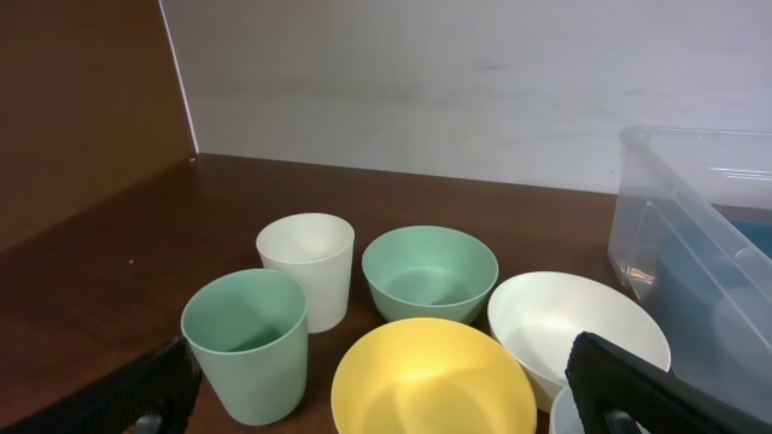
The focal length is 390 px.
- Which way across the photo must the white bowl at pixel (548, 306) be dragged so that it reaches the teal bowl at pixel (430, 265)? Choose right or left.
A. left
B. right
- A
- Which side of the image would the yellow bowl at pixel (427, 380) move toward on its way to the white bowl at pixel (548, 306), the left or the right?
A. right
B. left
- A
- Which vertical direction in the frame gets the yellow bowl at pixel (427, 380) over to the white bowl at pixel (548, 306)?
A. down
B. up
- B
